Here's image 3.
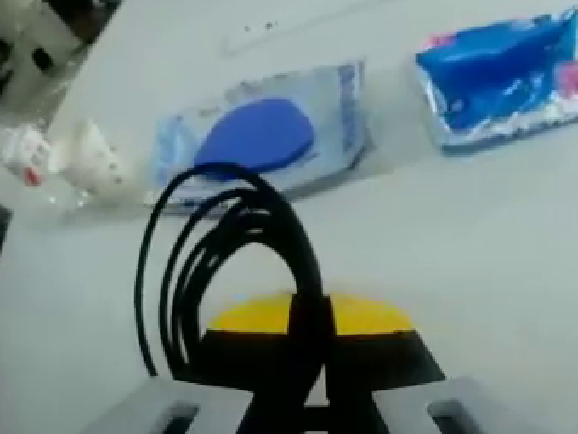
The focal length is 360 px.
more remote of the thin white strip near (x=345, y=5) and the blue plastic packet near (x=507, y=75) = the thin white strip
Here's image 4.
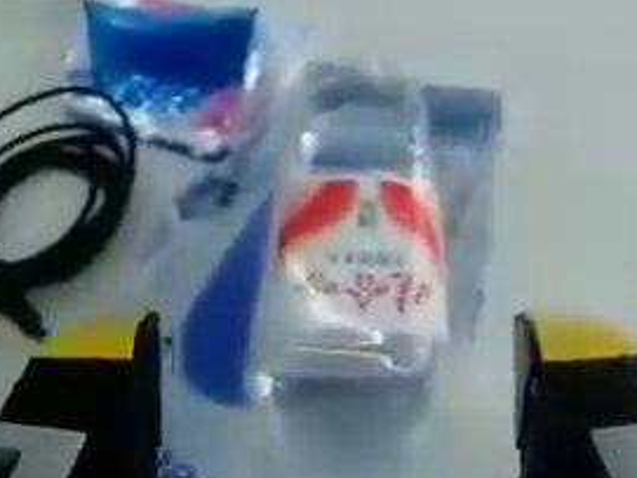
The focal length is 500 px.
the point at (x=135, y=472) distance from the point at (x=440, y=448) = 11 cm
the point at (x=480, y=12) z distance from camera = 28 cm
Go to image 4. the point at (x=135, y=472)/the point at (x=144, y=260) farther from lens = the point at (x=144, y=260)
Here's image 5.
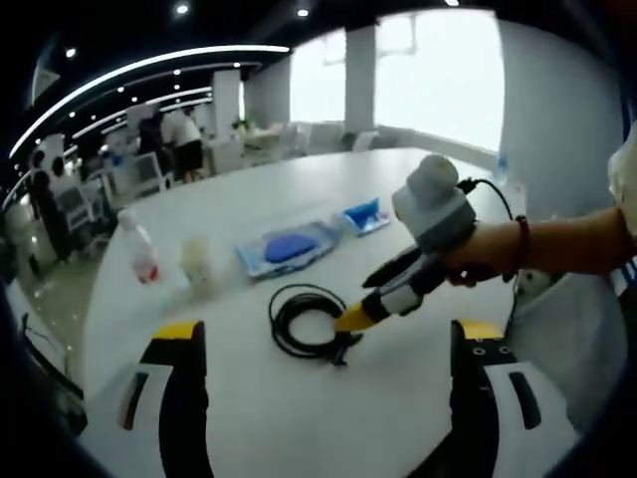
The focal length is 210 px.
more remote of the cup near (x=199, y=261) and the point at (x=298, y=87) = the point at (x=298, y=87)
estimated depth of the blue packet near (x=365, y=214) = 52 cm
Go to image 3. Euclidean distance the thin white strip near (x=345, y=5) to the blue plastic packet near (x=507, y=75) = 21 cm
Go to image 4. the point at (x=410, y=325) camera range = 12 cm
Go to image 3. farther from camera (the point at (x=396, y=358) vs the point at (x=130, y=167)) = the point at (x=130, y=167)
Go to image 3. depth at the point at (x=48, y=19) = 324 cm
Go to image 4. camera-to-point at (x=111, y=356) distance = 9 cm
